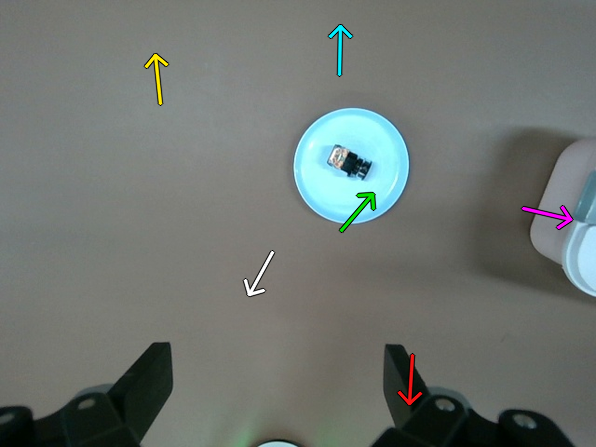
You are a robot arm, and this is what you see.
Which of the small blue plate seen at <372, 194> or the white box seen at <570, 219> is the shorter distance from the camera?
white box
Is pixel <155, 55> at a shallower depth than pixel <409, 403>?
No.
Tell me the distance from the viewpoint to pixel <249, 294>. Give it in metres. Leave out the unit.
0.662
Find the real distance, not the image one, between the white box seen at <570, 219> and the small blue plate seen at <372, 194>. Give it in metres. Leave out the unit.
0.275
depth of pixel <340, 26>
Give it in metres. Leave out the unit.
0.567
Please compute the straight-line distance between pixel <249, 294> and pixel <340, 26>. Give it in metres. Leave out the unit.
0.478
